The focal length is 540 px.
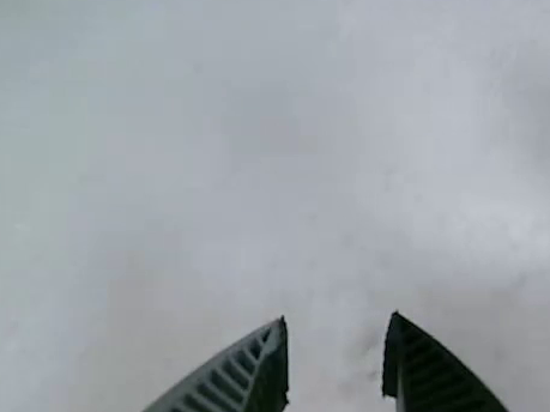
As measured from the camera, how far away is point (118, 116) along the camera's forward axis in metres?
0.313

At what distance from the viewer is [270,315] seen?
0.222m

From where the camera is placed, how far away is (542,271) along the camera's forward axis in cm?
21.8

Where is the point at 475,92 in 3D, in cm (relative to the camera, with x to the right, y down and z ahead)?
(10.9, -6.2, 29.0)

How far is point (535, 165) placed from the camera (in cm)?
25.4

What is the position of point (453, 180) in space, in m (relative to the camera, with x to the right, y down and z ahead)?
(0.085, -0.012, 0.254)

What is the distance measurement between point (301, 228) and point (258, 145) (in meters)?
0.060

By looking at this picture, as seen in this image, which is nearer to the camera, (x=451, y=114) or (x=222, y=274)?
(x=222, y=274)

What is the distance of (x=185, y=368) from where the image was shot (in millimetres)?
212

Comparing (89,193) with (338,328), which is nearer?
(338,328)

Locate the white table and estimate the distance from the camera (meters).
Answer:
(294, 123), 0.292 meters

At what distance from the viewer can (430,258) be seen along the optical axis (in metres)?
0.229

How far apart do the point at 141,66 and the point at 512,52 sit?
0.219 meters

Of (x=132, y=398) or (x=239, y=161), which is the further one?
(x=239, y=161)

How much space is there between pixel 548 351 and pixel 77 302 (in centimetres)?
19.3

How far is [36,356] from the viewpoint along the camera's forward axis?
225 millimetres

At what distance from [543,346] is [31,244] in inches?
8.95

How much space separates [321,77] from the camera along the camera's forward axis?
0.314 metres
